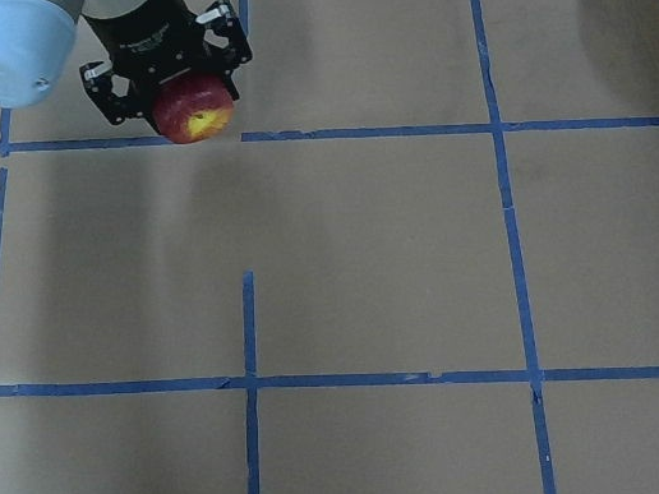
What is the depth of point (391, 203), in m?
0.843
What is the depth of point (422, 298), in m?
0.807
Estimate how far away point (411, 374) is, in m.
0.782
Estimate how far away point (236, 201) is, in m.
0.858
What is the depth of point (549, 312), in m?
0.799
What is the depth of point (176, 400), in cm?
77.7
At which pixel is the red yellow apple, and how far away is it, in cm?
(193, 107), 77.3 cm
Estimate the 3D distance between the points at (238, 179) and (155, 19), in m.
0.238
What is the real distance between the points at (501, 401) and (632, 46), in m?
0.389
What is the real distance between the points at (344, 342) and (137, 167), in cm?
25.8
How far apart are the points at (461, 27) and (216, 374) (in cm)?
43.3
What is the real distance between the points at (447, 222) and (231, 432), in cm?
27.6
